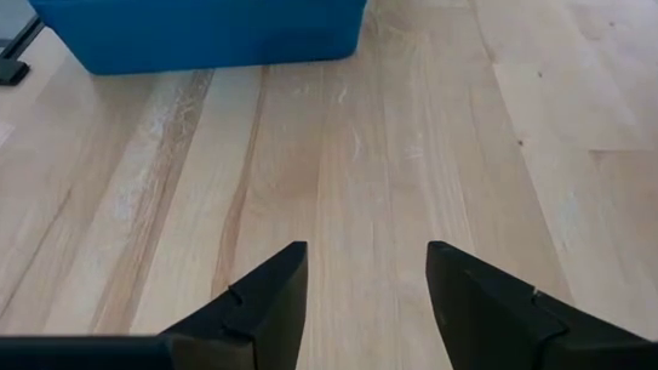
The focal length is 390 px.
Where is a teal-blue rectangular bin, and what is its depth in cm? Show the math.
Location: (136, 27)
Opposite edges: (44, 21), (360, 21)
Apparent size = 360 - 44 = 316 px
Physical size ~ 23.3 cm
Distance = focal length * physical size / apparent size = 390 * 23.3 / 316 = 28.8 cm
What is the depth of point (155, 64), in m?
0.322
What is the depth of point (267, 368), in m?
0.065
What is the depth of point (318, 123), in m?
0.289
